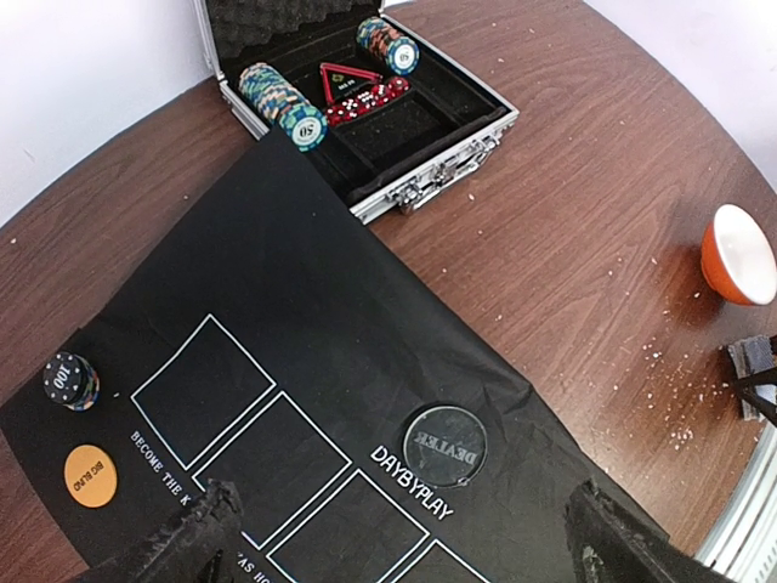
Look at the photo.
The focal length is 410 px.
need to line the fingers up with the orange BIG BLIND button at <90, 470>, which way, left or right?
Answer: left
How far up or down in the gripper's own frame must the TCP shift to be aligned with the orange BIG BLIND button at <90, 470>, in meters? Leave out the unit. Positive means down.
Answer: 0.127
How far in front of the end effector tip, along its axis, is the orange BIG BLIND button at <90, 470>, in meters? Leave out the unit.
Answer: 0.091
